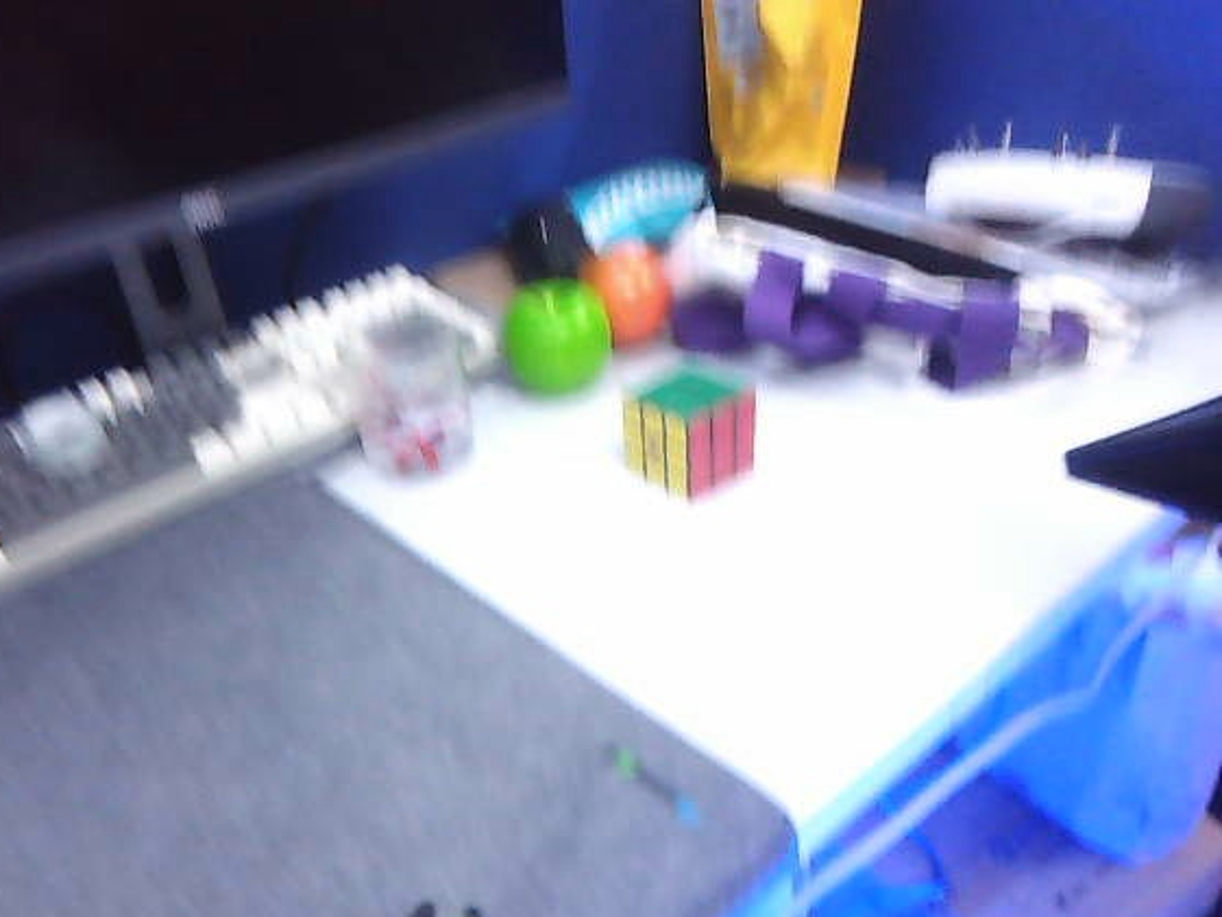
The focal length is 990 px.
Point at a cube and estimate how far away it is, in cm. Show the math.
Location: (691, 423)
Endpoints: (624, 433), (754, 433)
Span in pixels = 754 - 624 = 130 px
Real span ≈ 7.8 cm
Distance from the camera = focal length · real span / span in pixels = 990 · 7.8 / 130 = 59.4 cm
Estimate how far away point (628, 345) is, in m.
0.759
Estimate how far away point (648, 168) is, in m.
0.980
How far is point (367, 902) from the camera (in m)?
0.352
